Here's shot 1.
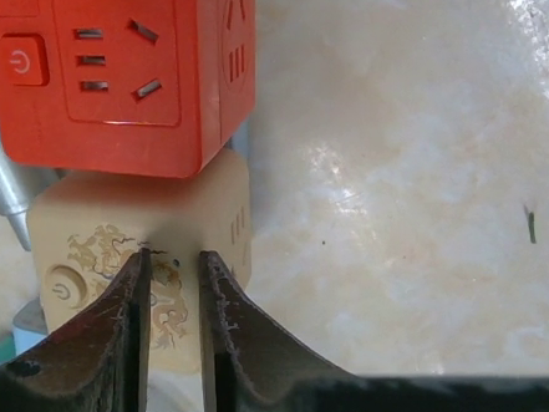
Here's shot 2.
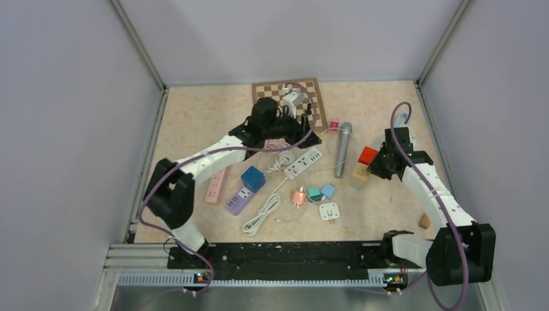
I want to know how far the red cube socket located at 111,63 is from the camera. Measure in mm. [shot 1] 127 millimeters.
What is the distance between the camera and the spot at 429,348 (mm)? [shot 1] 249 millimeters.
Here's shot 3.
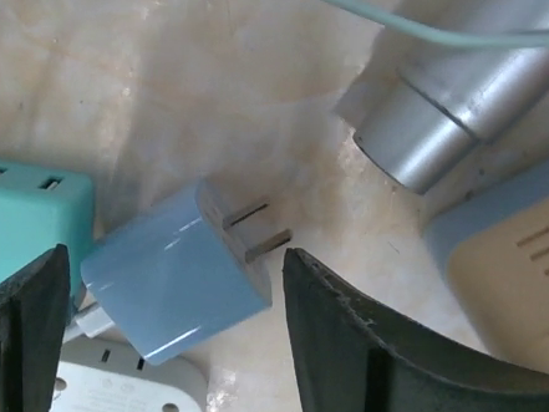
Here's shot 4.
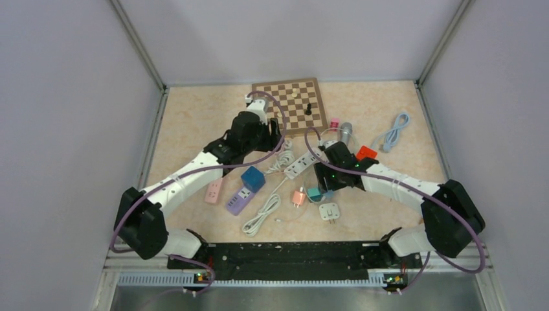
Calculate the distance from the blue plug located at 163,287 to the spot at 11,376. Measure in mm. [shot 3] 63 millimeters.
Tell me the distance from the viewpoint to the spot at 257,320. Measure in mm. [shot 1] 96 millimeters.
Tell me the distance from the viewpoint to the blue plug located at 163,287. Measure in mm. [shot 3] 152 millimeters.
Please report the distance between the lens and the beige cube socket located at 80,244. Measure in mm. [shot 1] 152 millimeters.
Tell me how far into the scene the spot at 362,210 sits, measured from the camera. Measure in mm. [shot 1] 226 millimeters.
